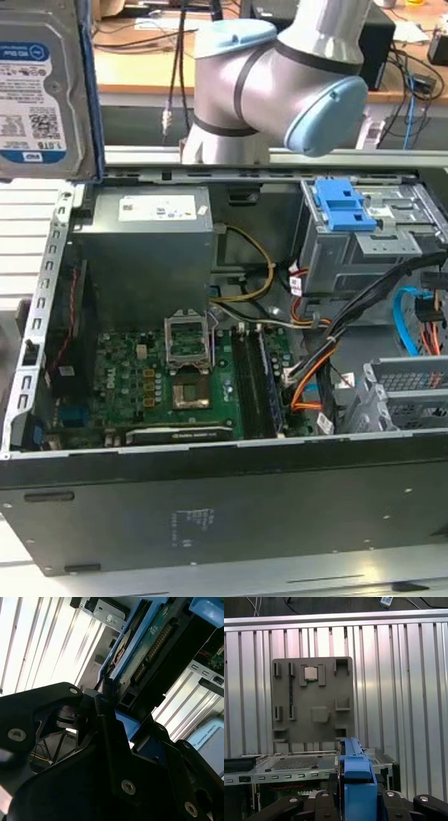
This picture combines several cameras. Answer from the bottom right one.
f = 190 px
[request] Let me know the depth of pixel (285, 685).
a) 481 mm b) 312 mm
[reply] a
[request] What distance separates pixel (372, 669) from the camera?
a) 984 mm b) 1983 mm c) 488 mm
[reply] c
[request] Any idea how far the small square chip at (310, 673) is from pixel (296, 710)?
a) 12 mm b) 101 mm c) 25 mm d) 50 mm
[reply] b
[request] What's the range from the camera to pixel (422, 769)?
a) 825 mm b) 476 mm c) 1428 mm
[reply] b
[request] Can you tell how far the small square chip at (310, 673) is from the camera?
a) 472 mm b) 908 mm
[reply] a
